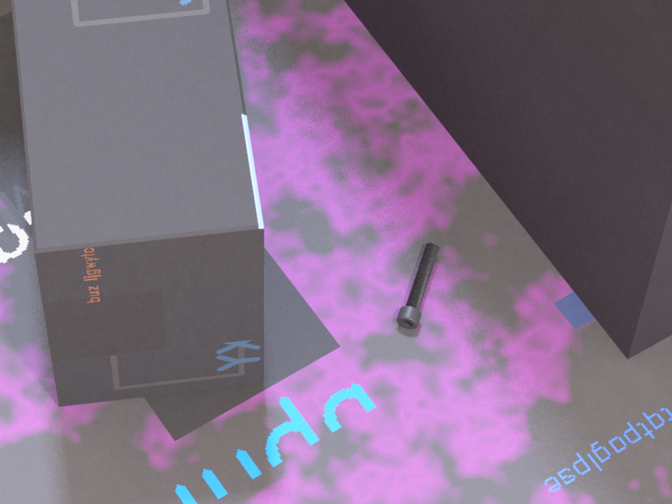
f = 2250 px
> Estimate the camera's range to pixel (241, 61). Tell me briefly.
About 0.673 m from the camera.
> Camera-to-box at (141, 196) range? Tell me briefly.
0.551 m.
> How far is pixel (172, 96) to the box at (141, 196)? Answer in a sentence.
That's roughly 0.031 m.
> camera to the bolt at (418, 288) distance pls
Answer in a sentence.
It's about 0.627 m away.
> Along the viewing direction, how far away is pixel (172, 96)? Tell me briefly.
Roughly 0.567 m.
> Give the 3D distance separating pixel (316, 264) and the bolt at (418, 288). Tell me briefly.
Somewhere around 0.030 m.
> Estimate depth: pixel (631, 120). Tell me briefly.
Looks like 0.555 m.
